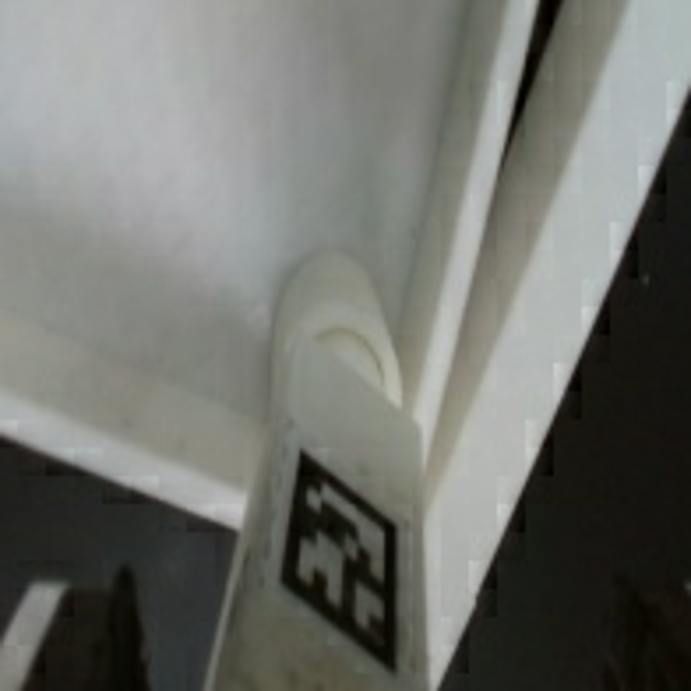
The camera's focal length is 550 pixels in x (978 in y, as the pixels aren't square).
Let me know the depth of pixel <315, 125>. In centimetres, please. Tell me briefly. The camera is separated from pixel <315, 125> by 15.1 centimeters.
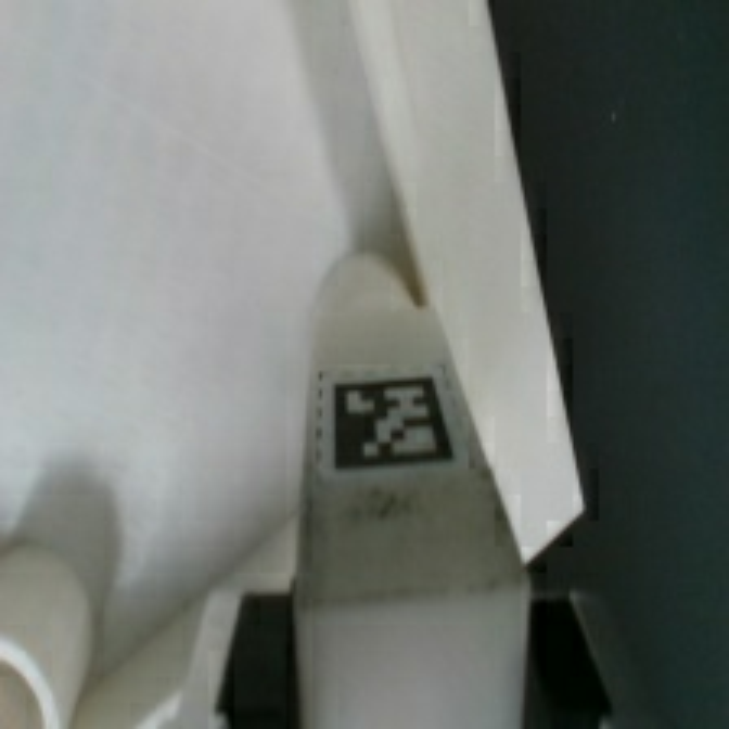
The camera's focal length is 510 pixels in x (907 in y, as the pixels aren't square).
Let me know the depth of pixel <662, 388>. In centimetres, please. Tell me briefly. The camera is separated from pixel <662, 388> by 17.4 centimeters.
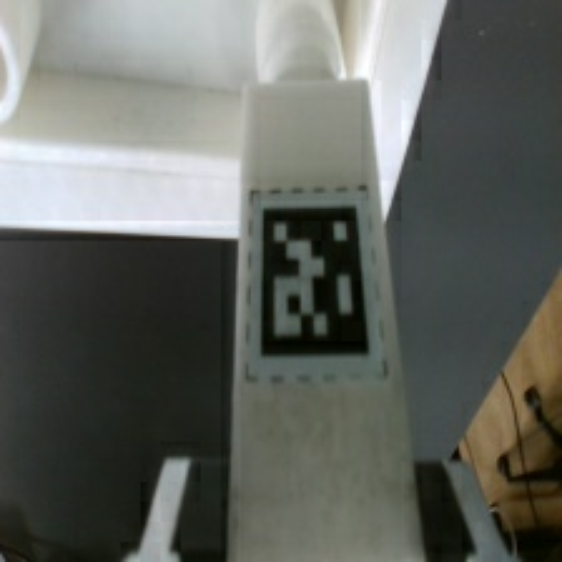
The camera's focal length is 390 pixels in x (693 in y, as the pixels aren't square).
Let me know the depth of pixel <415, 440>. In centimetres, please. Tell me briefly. The camera is separated from pixel <415, 440> by 34.7 centimeters.
